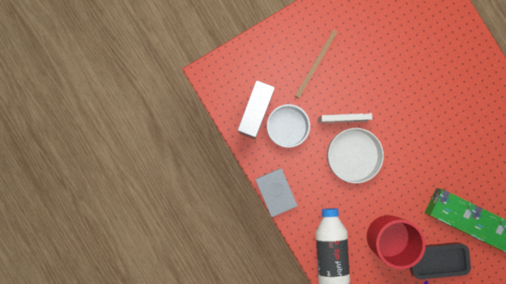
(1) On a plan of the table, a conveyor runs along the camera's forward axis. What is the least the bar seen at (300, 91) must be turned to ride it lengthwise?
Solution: 29°.
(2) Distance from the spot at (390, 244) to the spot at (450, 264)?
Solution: 0.114 m.
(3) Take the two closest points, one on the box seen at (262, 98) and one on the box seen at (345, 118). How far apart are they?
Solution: 0.093 m.
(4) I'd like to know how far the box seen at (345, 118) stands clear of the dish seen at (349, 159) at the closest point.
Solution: 0.013 m.
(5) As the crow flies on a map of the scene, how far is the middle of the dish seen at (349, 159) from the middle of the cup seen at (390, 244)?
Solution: 0.164 m.
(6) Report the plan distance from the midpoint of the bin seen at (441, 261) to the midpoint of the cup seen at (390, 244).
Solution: 0.100 m.
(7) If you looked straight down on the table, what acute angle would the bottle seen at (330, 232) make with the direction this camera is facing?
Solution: 4°.
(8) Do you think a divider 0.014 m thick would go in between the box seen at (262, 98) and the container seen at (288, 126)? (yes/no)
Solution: No.
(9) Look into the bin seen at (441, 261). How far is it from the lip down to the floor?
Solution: 0.013 m.
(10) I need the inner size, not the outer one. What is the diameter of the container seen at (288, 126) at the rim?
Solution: 0.071 m.
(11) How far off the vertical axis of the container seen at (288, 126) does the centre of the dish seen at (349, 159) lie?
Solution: 0.132 m.
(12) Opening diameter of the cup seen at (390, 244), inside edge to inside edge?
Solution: 0.074 m.
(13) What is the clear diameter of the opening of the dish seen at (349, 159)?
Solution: 0.095 m.
